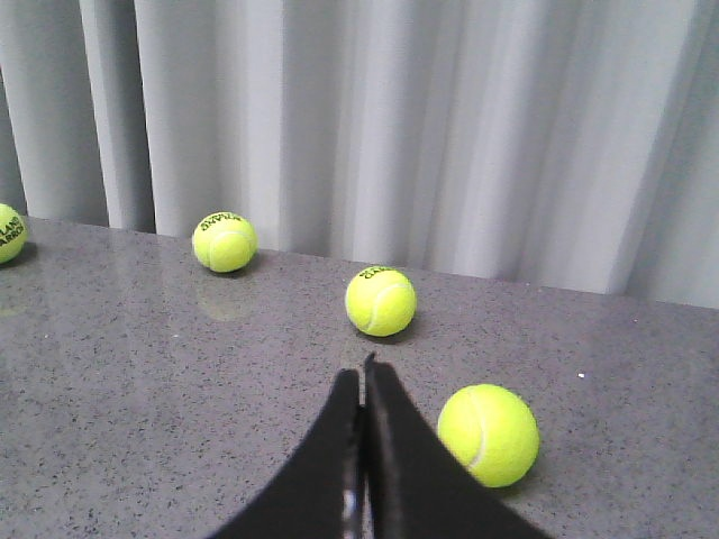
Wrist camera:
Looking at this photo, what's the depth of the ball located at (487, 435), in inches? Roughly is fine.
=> 14in
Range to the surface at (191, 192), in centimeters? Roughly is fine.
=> 69cm
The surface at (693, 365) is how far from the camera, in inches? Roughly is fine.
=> 21in
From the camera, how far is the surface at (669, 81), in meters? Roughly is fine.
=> 0.54m
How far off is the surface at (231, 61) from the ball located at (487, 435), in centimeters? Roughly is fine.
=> 49cm
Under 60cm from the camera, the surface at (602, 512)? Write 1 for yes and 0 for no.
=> 1
